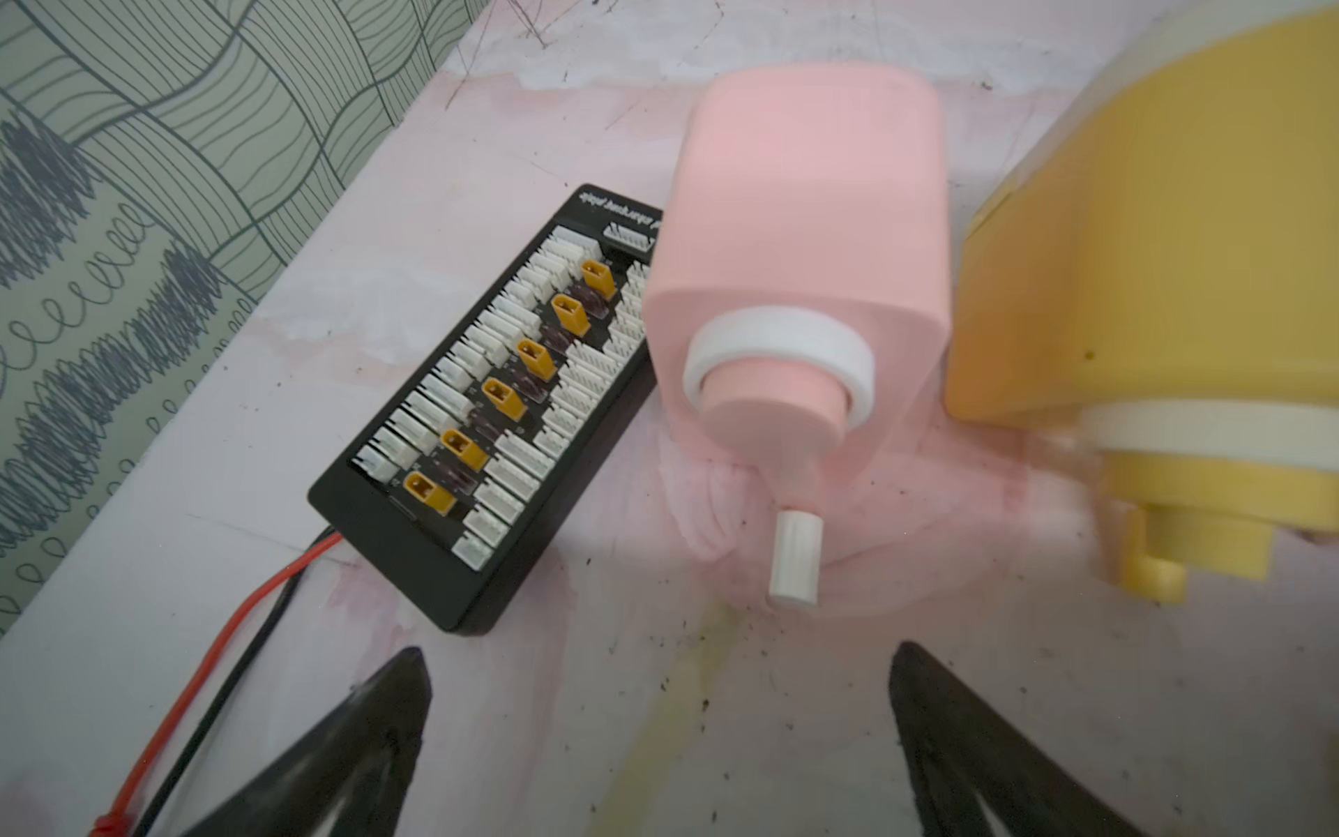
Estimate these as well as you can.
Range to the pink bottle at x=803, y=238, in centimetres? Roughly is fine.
about 8 cm

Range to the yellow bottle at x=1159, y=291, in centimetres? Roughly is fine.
about 7 cm

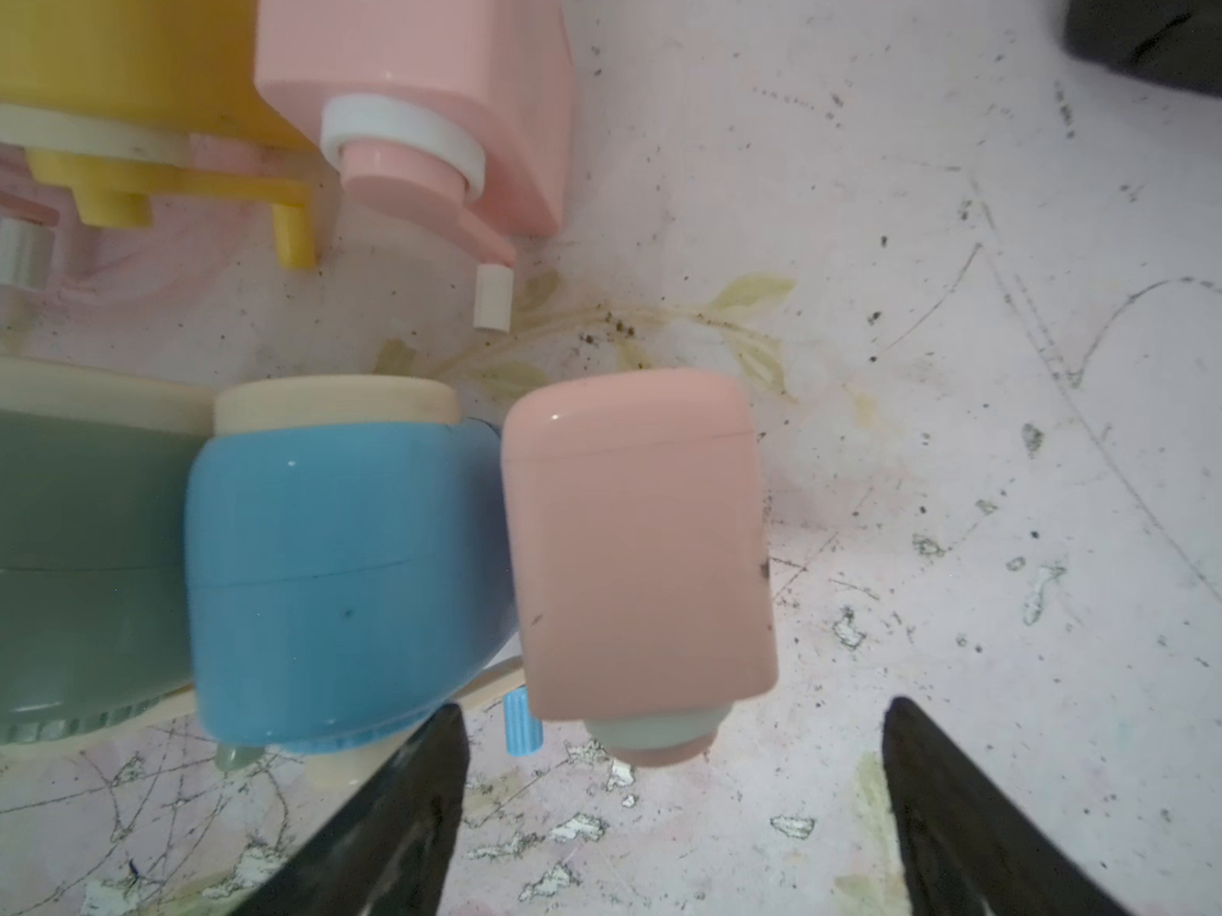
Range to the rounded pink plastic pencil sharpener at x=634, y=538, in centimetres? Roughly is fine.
about 10 cm

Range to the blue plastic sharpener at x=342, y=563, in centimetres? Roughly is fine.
about 10 cm

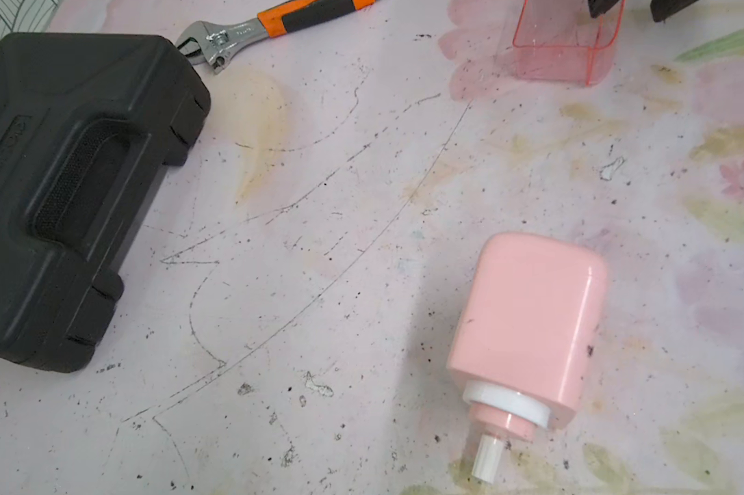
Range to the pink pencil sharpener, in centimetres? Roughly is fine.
about 18 cm

